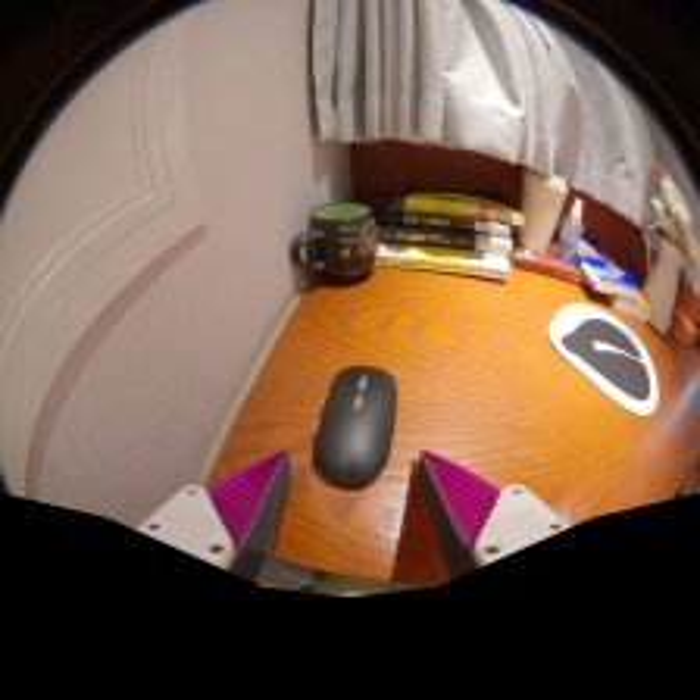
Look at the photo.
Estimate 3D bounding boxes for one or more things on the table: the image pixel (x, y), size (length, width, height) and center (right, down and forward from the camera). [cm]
black computer mouse: [351, 445], [9.6, 5.5, 3.2], [0.6, 6.0, 20.9] cm

